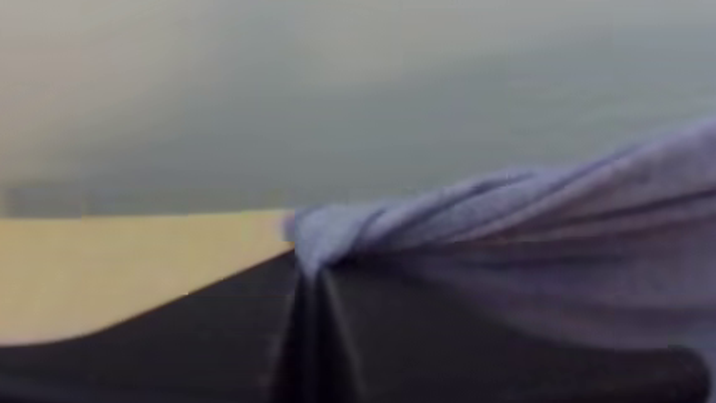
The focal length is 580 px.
Comparing the spot at pixel (x=278, y=135) with the spot at pixel (x=310, y=15), the nearer to the camera is the spot at pixel (x=310, y=15).
Between the spot at pixel (x=442, y=94) and the spot at pixel (x=215, y=227), the lens is nearest to the spot at pixel (x=215, y=227).
Of the pair the spot at pixel (x=367, y=9) and the spot at pixel (x=512, y=105), the one farther out is the spot at pixel (x=512, y=105).
The spot at pixel (x=330, y=89) has a depth from the camera of 403 mm.
From the spot at pixel (x=215, y=227) to the spot at pixel (x=310, y=15) it is 156 mm.
